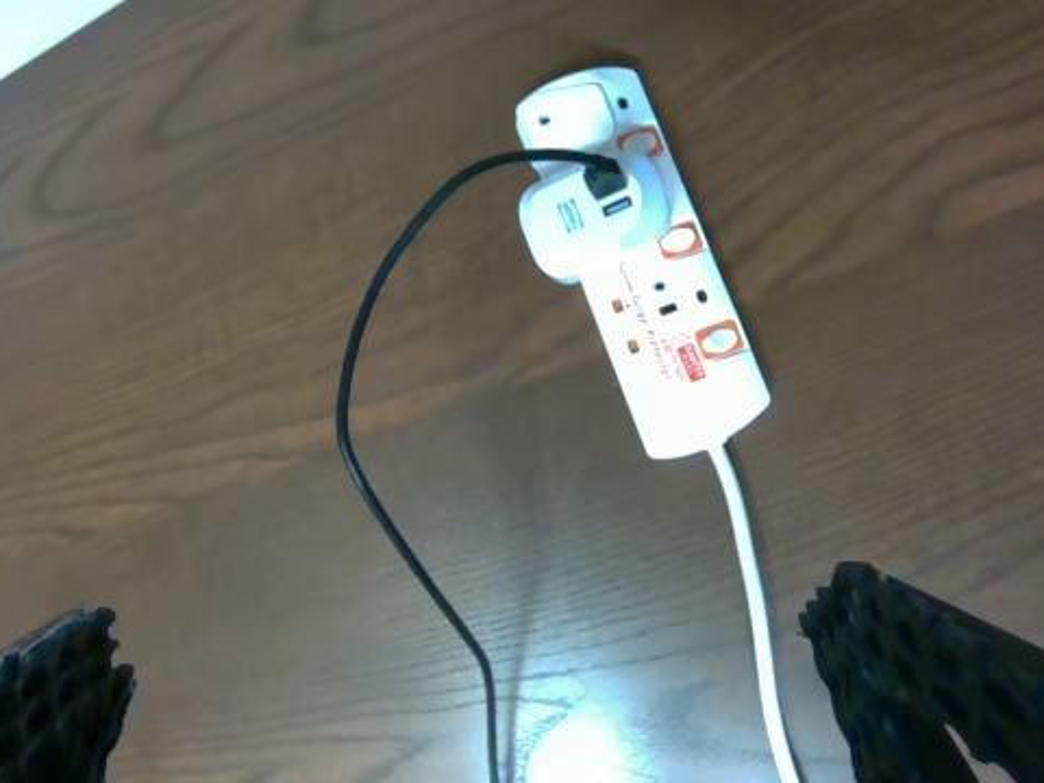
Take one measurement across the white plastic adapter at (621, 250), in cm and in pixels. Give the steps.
Actual span ≈ 20.5 cm
Edges: (551, 84), (705, 449)
Span in pixels = sqrt((705 - 551)^2 + (449 - 84)^2) = 396 px
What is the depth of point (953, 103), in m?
0.341
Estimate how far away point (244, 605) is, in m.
0.457
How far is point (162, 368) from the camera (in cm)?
48.1
